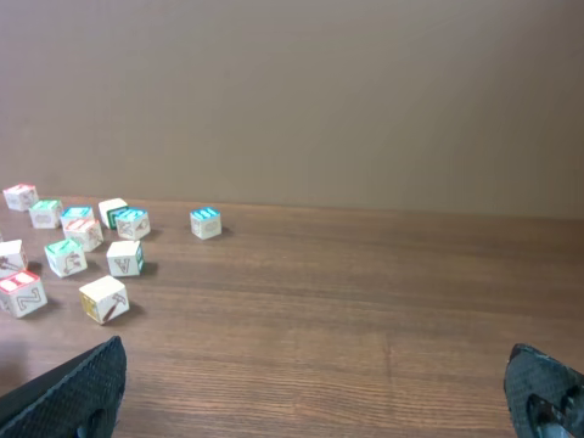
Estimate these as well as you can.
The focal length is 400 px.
front-most of the point at column 149, row 347, the point at column 417, row 303 - The point at column 149, row 347
camera-to-point at column 431, row 312 distance - 404mm
the point at column 89, row 253 distance to camera - 501mm
the point at column 89, row 253 / the point at column 431, row 312 distance - 410mm
estimated depth of the point at column 61, row 304 - 410mm
